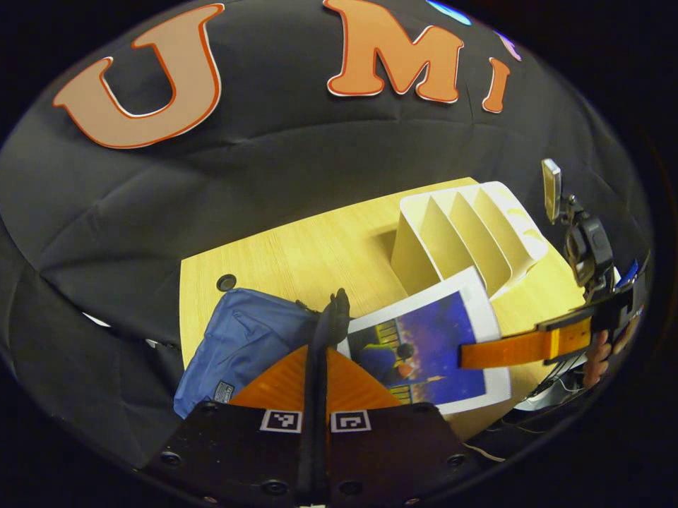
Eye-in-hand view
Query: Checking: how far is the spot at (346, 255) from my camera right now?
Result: Close to 56.7 centimeters.
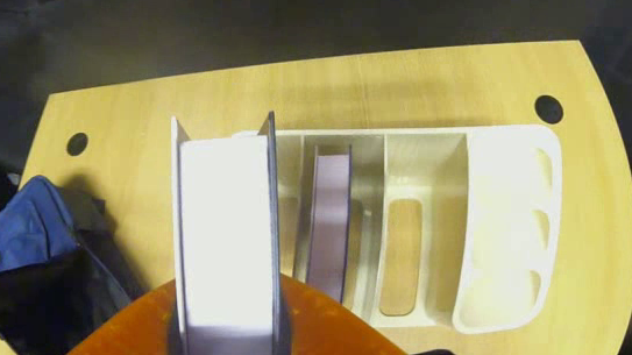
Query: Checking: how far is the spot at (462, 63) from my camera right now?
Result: Close to 58.3 centimeters.
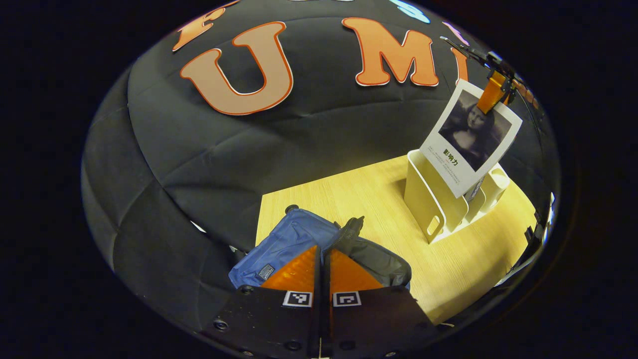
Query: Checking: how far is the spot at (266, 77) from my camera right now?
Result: Close to 29.7 centimeters.
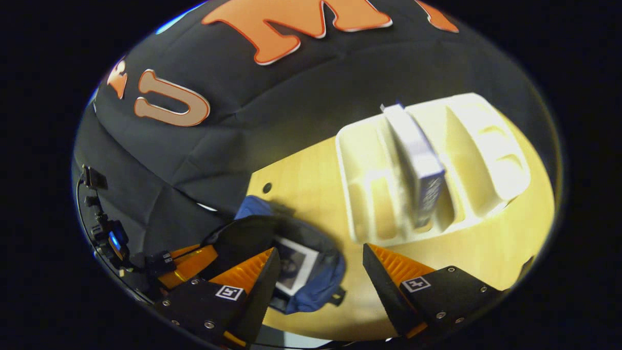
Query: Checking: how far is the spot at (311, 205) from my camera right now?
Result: Close to 49.5 centimeters.
